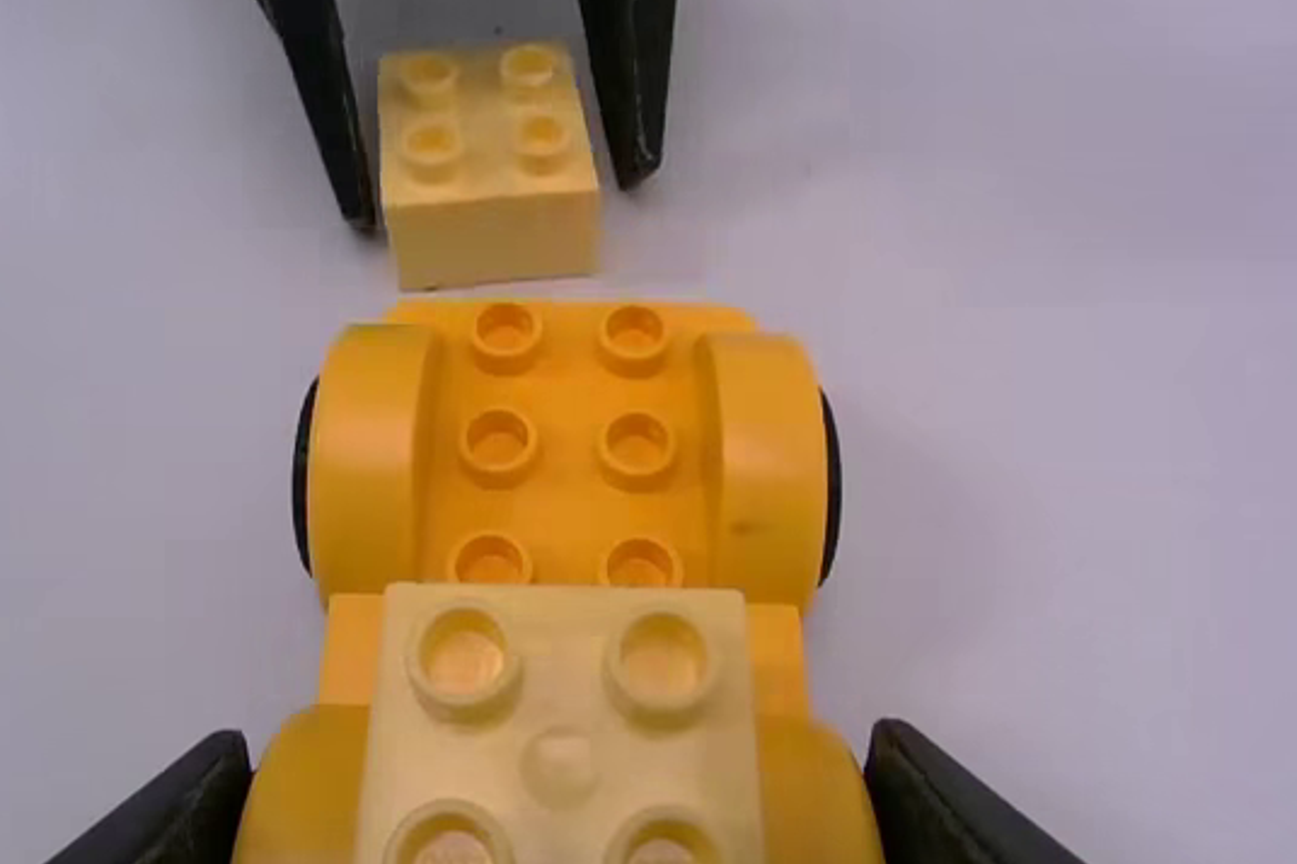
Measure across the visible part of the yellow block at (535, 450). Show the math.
Real size ≈ 5.4 cm
Edge pixels: (310, 445), (826, 458)
Apparent size = sqrt((826 - 310)^2 + (458 - 445)^2) = 516 px
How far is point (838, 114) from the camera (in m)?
0.172
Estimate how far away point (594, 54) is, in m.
0.156
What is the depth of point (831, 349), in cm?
14.4
